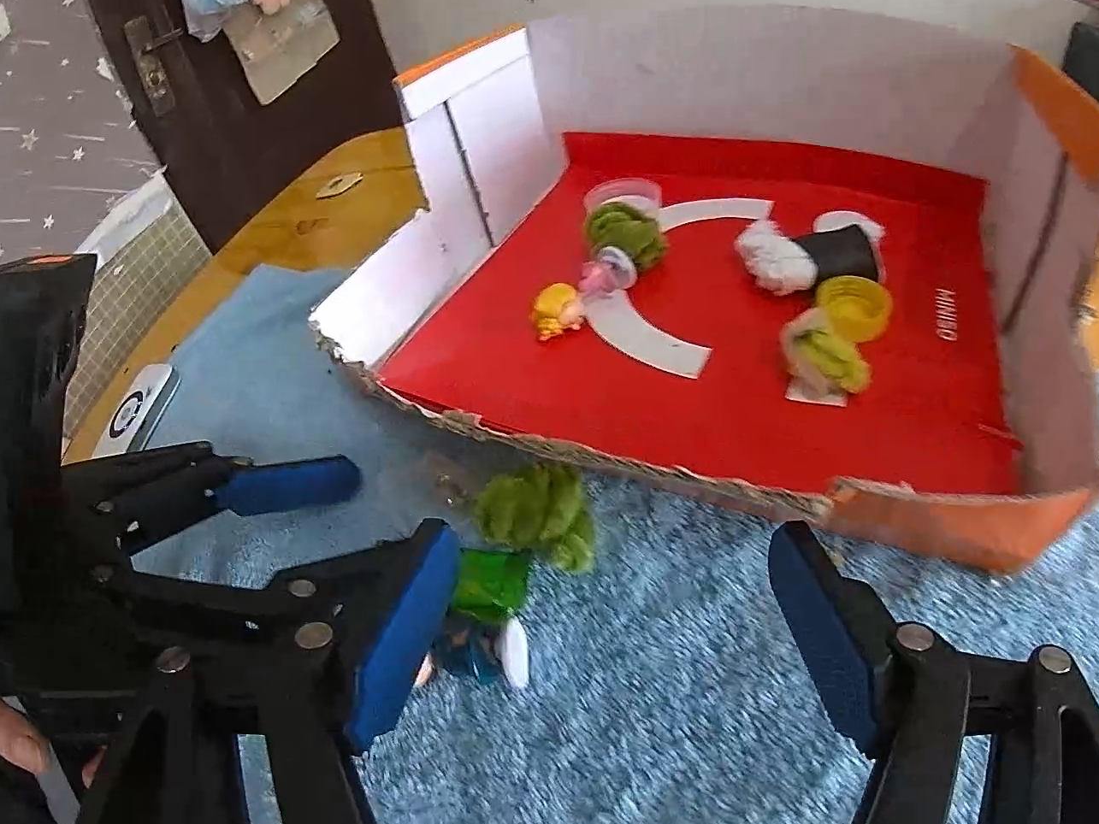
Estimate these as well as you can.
Tell me if the fuzzy green plush at (536, 507) would slide into a 5 cm opening without touching the sides.
Answer:
yep
Where along the depth axis is the fuzzy green plush at (536, 507), counting from the camera? No need to be exact.
Answer:
16 cm
For this image, determine the depth of the cardboard box at (983, 163). No need to be exact.
Answer:
20 cm
How far does the blue towel lie from the point of view of this shot? No need to be exact.
Answer:
11 cm
